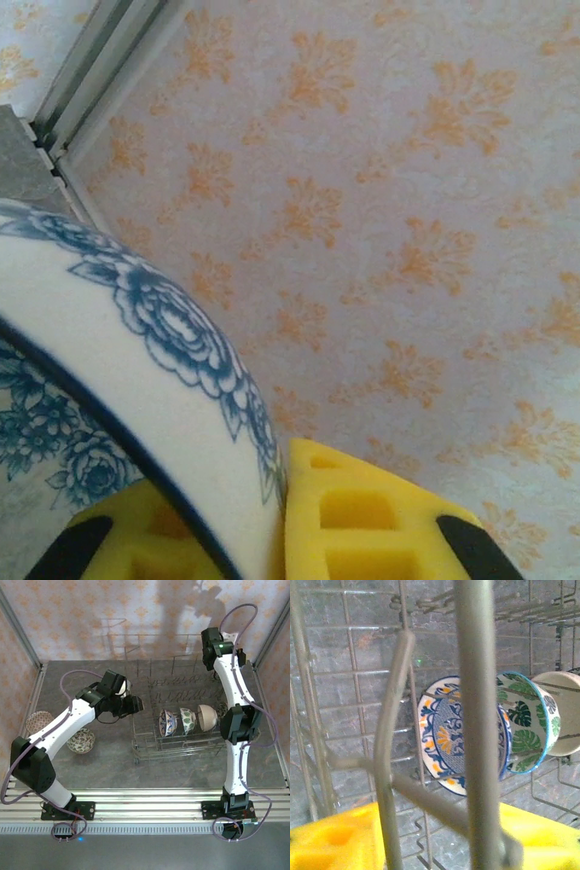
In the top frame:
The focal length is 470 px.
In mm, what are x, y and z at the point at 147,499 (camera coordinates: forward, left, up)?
(67, 21, -30)

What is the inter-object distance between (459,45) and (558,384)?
0.704ft

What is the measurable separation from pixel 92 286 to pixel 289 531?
0.04 meters

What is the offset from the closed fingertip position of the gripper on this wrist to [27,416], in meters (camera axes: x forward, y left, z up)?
(0.018, 0.061, 0.004)

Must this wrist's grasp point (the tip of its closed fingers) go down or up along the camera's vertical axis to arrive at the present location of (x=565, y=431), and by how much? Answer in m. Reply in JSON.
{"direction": "down", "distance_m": 0.057}

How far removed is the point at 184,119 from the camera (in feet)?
1.23

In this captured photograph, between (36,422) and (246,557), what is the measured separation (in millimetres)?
80

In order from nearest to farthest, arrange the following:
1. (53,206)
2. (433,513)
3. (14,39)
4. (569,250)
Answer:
(433,513) < (569,250) < (14,39) < (53,206)

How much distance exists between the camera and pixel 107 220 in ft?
1.52

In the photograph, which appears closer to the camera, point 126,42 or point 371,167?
point 371,167

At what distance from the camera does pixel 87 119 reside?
414 mm

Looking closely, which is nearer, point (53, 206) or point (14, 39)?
point (14, 39)

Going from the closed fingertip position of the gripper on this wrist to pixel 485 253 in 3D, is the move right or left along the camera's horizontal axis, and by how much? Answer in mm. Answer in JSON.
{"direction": "right", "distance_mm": 125}

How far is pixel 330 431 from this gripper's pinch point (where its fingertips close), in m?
0.34

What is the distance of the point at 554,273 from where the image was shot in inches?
11.14

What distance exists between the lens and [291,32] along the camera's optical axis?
0.31 meters

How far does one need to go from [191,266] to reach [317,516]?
0.38m

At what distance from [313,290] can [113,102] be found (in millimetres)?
239

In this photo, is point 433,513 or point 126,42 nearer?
point 433,513

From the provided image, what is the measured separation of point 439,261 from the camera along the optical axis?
315 mm

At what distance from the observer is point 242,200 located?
0.38 meters

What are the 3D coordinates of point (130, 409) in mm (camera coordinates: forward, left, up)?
(48, 17, -12)

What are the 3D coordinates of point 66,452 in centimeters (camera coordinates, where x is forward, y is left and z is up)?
(10.8, 5.2, -3.8)

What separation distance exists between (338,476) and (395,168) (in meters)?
0.26

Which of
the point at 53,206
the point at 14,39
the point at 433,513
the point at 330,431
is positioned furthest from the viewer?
the point at 330,431

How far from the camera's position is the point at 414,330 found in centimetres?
34.2

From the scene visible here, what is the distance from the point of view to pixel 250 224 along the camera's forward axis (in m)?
0.38
